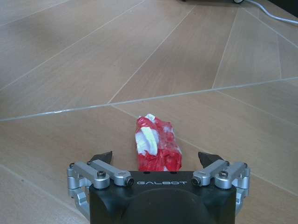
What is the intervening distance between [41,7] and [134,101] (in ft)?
1.159

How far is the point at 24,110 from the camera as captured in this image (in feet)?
0.801

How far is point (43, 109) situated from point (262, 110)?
1.195 feet

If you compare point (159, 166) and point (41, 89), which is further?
point (41, 89)

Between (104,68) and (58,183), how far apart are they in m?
0.207

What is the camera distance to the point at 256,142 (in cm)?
28.1

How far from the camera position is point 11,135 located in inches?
8.62

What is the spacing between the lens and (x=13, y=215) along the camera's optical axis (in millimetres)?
171

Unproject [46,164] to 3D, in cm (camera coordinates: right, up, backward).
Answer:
(-11.5, -5.8, -20.5)

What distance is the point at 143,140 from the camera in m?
0.213

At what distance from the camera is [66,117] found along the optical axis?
0.249 m

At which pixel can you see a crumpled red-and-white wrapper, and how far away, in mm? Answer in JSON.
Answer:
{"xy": [156, 147], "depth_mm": 205}

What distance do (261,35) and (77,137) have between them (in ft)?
2.001

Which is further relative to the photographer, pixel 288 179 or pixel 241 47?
pixel 241 47

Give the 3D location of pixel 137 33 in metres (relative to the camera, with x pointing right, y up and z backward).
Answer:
(-0.022, 0.188, -0.430)

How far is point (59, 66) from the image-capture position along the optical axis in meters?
0.311

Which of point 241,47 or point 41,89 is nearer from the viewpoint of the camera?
point 41,89

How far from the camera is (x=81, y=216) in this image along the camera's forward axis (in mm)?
180
